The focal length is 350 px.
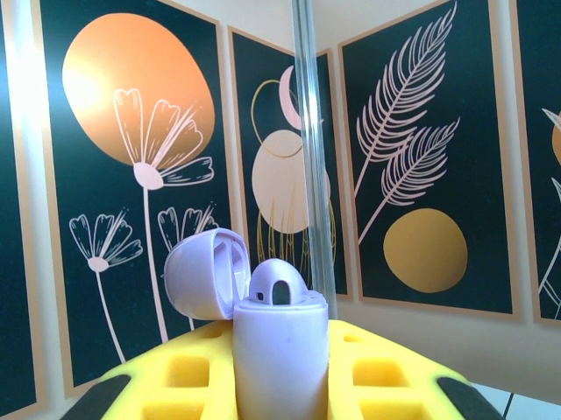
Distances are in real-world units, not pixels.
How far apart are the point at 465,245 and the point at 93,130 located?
69.6cm

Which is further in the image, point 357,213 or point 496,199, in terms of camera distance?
point 357,213

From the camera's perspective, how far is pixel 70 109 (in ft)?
1.629

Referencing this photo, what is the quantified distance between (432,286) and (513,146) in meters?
0.313

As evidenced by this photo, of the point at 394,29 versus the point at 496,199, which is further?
the point at 394,29

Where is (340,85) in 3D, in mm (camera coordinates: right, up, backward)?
(151, 310, -845)

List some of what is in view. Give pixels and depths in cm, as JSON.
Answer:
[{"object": "lilac case", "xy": [281, 349], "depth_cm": 6.3}]

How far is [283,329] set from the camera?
0.209 ft

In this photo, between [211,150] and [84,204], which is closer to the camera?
[84,204]

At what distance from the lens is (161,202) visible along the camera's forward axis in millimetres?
595

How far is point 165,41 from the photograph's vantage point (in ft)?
2.023

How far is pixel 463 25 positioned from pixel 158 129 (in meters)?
0.603

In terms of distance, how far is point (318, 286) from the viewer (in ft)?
2.951

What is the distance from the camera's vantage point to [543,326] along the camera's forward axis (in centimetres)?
60.3

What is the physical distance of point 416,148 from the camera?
2.406 feet

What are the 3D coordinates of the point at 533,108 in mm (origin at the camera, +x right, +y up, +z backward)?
(440, 180, -593)

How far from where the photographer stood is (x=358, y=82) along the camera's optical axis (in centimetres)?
81.2

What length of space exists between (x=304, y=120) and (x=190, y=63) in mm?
334
